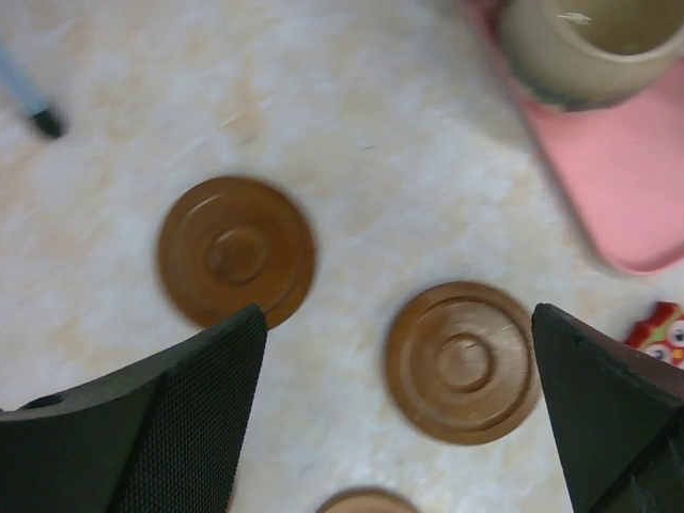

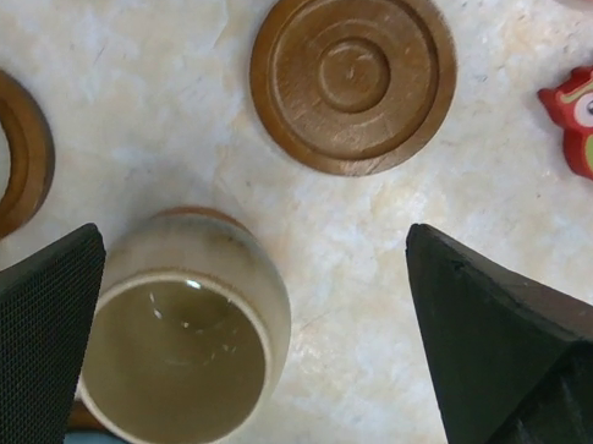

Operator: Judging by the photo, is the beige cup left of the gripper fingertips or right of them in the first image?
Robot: right
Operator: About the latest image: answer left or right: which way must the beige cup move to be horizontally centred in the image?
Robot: right
